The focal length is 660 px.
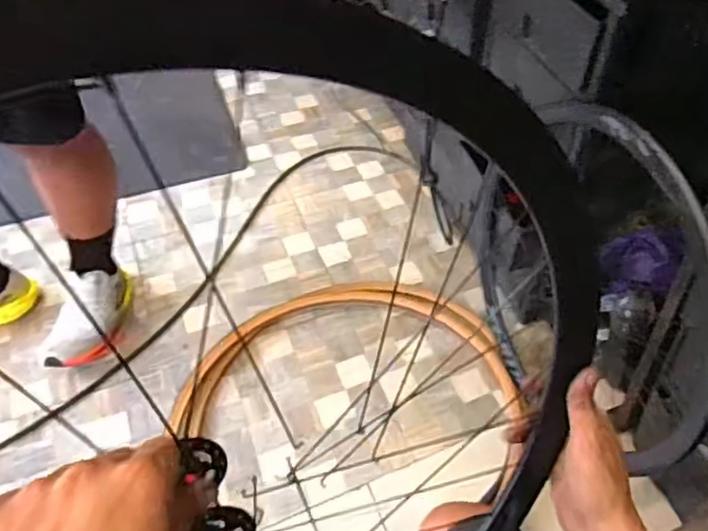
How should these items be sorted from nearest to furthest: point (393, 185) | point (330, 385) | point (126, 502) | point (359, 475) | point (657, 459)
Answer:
1. point (126, 502)
2. point (657, 459)
3. point (359, 475)
4. point (330, 385)
5. point (393, 185)

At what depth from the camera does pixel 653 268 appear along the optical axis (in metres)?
1.14

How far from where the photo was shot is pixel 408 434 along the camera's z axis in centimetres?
130.1

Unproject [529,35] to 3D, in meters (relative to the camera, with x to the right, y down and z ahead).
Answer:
(0.317, -0.418, 1.129)

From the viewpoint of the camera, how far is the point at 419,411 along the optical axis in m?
1.33

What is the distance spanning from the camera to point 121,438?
134.8 centimetres

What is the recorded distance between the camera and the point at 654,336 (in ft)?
3.43

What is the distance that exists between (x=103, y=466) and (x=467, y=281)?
49.92 inches

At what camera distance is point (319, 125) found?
2050mm

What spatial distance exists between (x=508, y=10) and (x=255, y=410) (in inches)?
35.93

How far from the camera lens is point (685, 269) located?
90.2cm

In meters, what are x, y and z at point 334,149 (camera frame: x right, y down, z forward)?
(-0.053, -0.356, 2.005)

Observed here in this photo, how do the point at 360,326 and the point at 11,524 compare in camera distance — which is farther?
the point at 360,326

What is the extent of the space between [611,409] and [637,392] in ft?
0.41

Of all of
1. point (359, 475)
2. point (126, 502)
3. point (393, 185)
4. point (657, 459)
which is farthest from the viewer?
point (393, 185)

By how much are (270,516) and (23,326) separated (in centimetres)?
72.6

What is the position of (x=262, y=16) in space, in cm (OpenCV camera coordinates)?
(-17.8, -49.8, 131.5)

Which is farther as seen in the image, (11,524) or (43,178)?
(43,178)

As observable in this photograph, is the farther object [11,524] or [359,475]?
[359,475]

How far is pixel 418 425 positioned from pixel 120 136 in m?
1.10

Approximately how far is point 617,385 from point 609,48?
0.68m

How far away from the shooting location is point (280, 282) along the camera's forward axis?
5.109ft

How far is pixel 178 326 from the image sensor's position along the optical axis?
1532 mm
